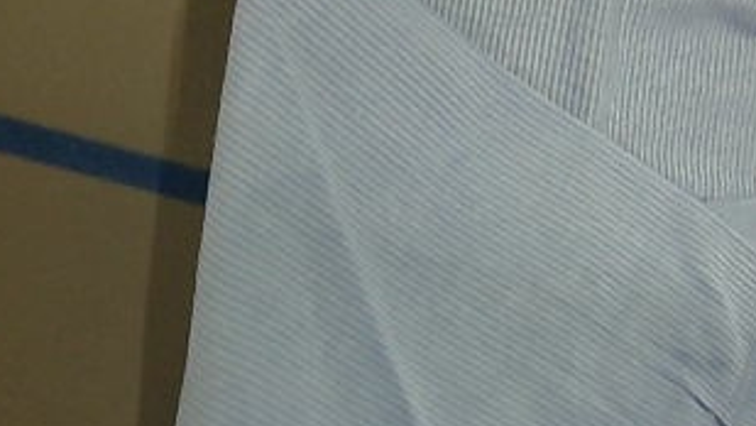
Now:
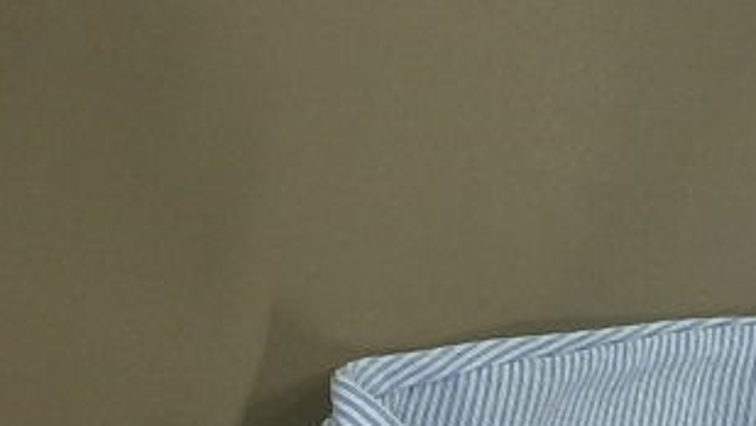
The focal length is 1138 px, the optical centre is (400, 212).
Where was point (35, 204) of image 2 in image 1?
out of view
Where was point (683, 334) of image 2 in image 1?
out of view
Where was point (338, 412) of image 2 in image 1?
out of view
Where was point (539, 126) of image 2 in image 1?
out of view
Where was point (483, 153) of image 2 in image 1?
out of view
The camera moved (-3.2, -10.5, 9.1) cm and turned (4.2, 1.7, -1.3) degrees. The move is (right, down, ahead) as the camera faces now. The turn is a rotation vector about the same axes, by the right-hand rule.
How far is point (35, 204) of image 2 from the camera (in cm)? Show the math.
In image 1: out of view, so can't triangulate
Depth ~ 23.4 cm
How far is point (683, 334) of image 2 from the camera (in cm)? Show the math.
In image 1: out of view, so can't triangulate
Depth ~ 28.5 cm
